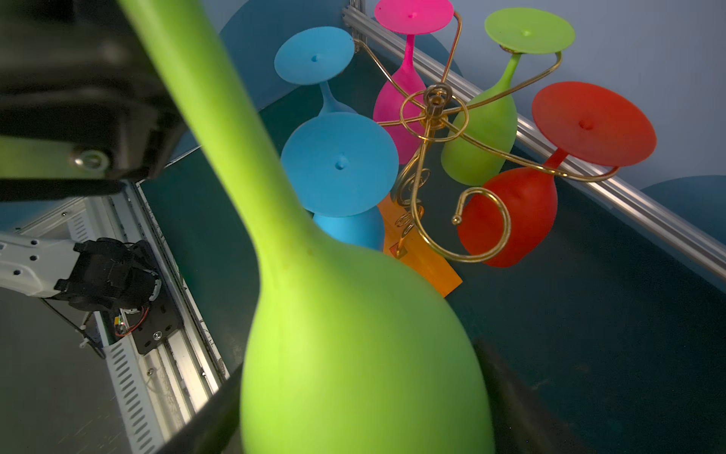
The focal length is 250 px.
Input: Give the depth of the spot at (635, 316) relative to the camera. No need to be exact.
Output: around 43 centimetres
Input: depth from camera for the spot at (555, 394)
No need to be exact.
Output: around 38 centimetres
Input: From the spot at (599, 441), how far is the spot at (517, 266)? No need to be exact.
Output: around 24 centimetres
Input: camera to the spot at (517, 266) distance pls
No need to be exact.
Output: around 47 centimetres
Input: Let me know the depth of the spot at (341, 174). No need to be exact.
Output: around 16 centimetres
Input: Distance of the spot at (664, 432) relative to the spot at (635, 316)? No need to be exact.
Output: around 15 centimetres
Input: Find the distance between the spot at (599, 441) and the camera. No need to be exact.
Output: around 36 centimetres
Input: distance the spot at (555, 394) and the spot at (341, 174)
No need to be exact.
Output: around 47 centimetres
